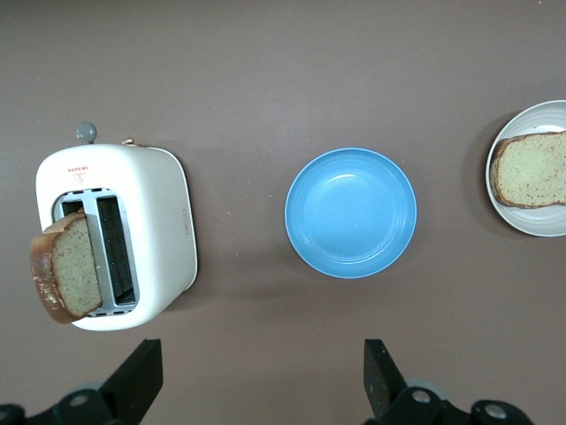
**Question:** After going 34 centimeters forward, am I still short of the tan bread slice @ [62, 257]?
**Answer:** no

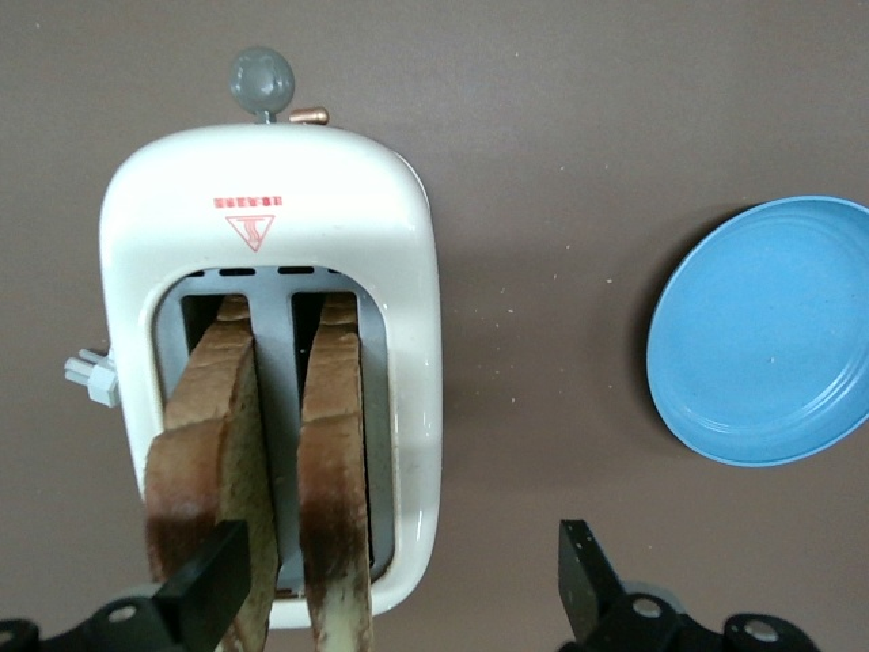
**Question:** After going 10 centimeters forward, am I still short of the blue plate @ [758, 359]?
**Answer:** yes

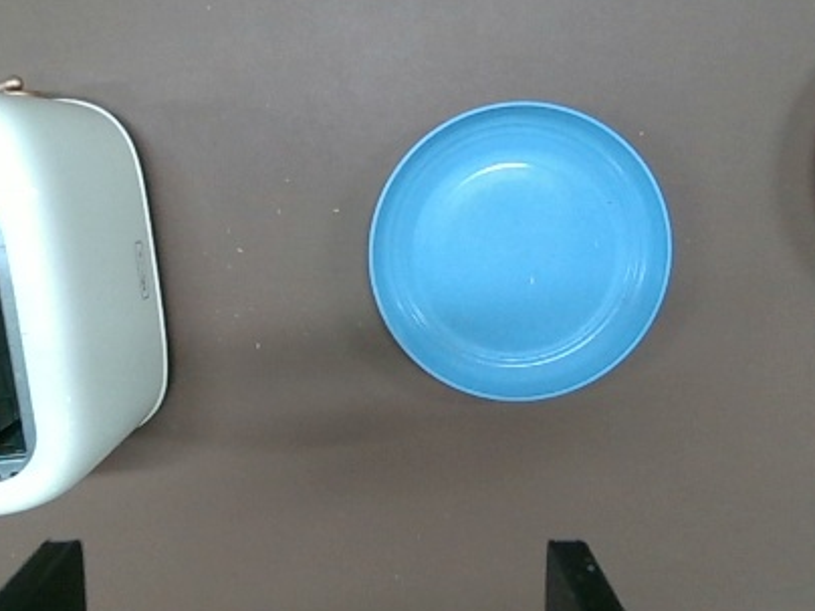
**Question:** After going 90 centimeters forward, am I still short of the blue plate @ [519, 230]?
**Answer:** no

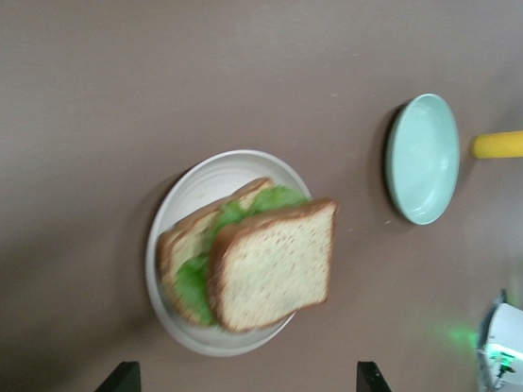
**Question:** After going 6 centimeters forward, am I still short of the sandwich?
**Answer:** yes

